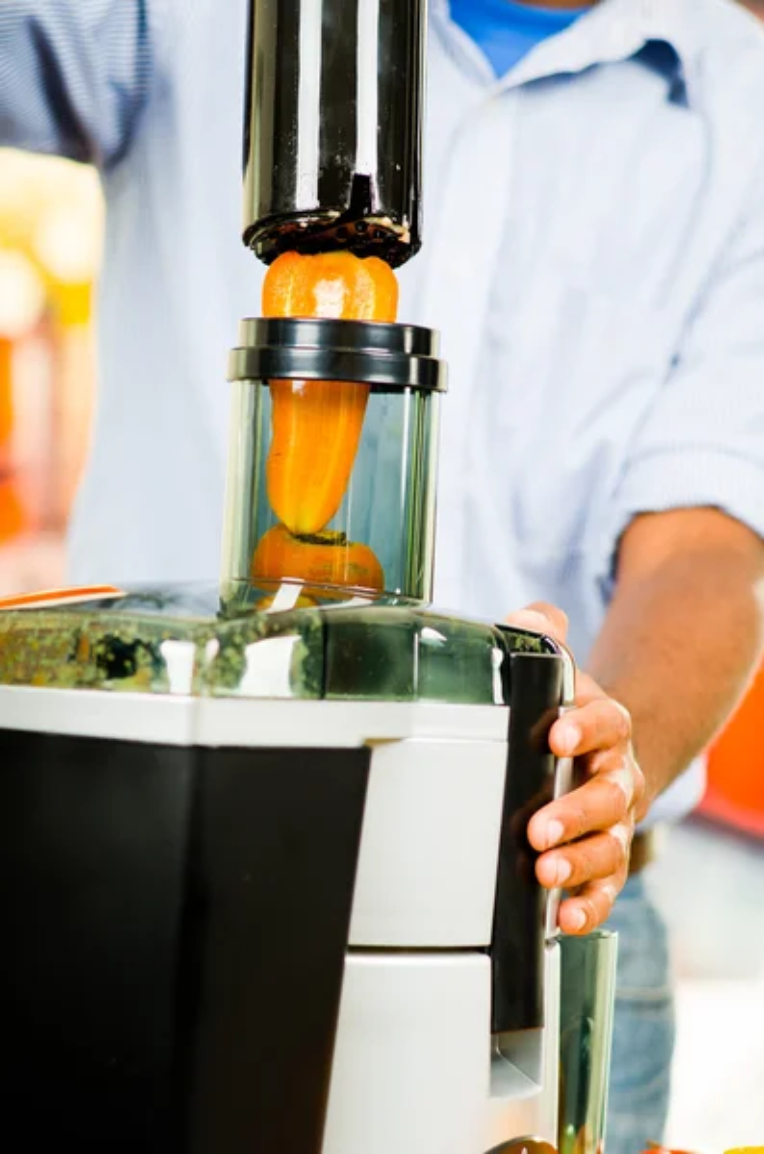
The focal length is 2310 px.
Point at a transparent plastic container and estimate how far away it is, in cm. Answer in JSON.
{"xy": [331, 460], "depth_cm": 87.7}
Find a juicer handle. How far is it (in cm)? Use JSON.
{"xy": [562, 772], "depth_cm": 88.6}
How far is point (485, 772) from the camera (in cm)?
83.8
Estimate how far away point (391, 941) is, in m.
0.827
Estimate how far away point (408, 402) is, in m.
0.888
